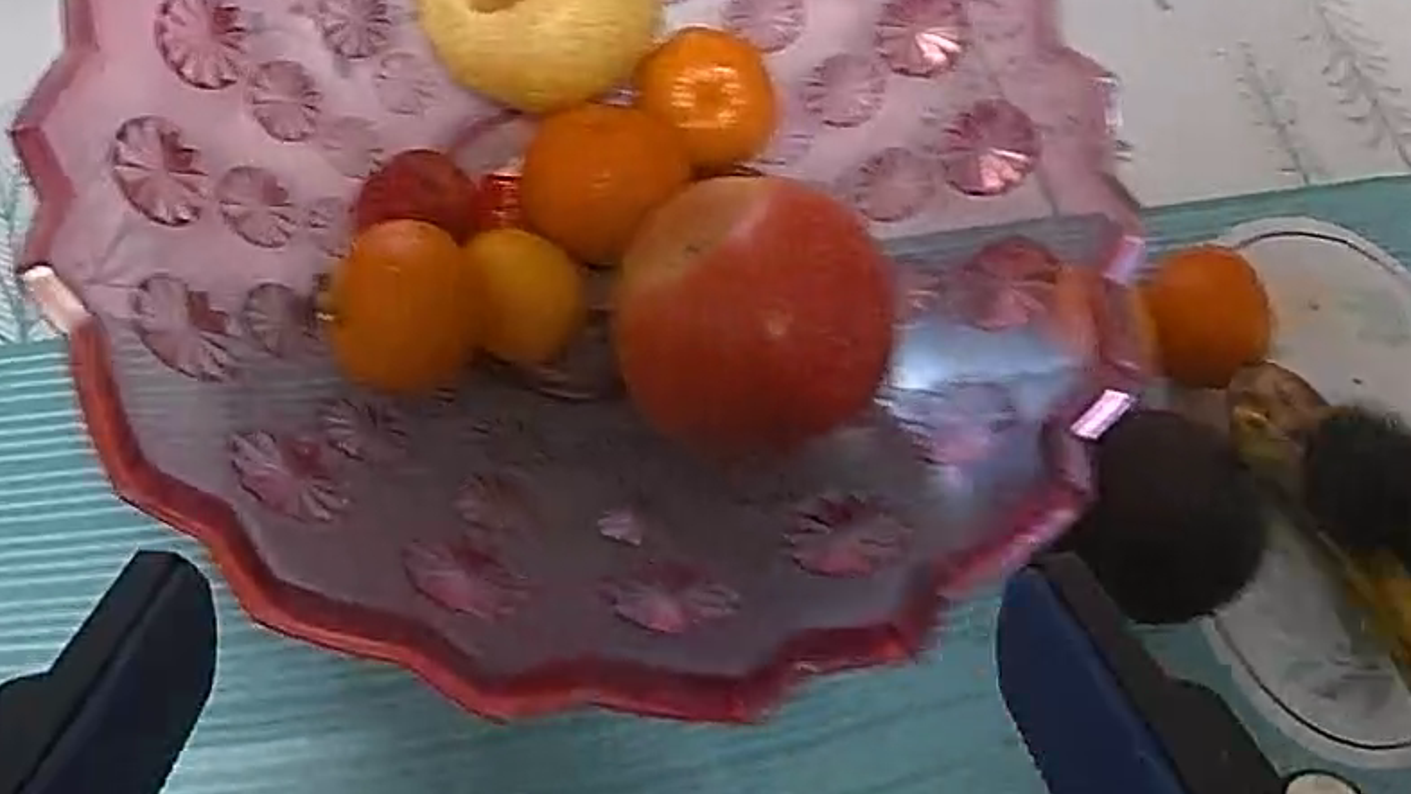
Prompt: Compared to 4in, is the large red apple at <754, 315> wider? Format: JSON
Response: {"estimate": false}

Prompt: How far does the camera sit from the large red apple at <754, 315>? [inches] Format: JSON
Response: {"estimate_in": 9.0}

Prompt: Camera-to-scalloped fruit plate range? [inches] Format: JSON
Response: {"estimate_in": 9.4}

